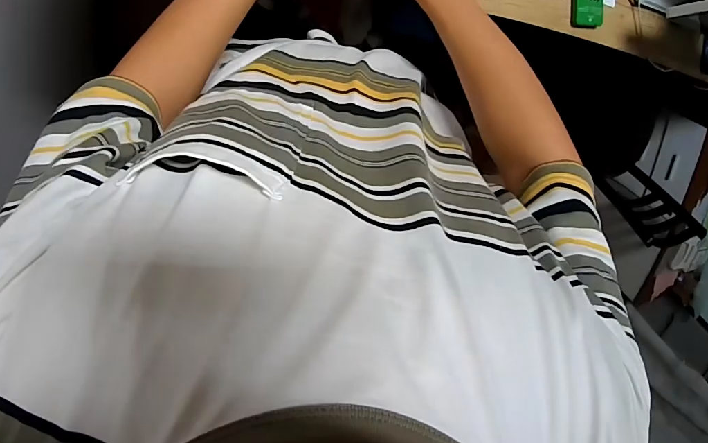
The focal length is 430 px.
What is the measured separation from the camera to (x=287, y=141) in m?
0.255

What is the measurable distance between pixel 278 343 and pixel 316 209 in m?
0.079

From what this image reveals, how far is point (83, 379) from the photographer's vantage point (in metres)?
0.144

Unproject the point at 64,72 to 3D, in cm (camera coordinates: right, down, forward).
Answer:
(-73.5, -35.4, 85.2)

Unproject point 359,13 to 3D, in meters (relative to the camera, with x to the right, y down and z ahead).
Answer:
(0.026, -0.604, 1.149)

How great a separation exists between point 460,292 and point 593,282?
0.467 feet

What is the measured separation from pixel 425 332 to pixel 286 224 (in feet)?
0.272

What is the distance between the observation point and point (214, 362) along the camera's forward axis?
15.7 centimetres

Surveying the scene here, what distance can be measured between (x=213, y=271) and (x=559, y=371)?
0.181 m

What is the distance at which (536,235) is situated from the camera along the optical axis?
308 millimetres

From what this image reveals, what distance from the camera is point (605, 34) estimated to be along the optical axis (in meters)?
0.637

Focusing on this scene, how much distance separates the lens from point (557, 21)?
0.602m

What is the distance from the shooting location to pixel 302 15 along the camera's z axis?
105.1cm

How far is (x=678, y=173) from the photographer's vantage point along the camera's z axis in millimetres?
1276

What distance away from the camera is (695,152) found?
118.3 cm

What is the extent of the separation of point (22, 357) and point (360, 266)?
16.5cm

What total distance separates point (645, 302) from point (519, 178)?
1740 mm

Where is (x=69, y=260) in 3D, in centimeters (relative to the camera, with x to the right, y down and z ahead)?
(-13.4, 2.5, 17.2)
